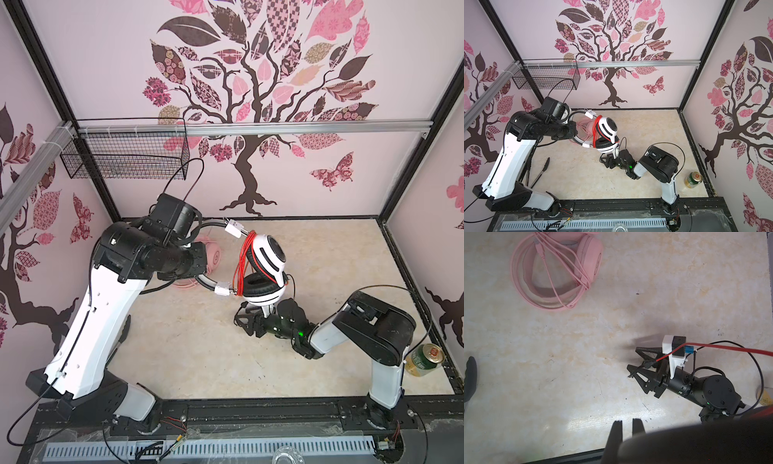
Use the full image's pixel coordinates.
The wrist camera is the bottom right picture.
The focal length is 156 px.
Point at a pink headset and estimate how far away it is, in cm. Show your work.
Location: (554, 264)
Endpoints: (510, 268), (601, 255)
Size in the image = √((601 - 510)² + (268 - 255)²) = 92 px
Actual size ≈ 23.8 cm
Depth = focal length · actual size / size in the image = 156 · 23.8 / 92 = 40.4 cm
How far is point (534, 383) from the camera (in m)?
0.394
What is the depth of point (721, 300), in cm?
55.9
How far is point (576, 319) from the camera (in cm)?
42.8
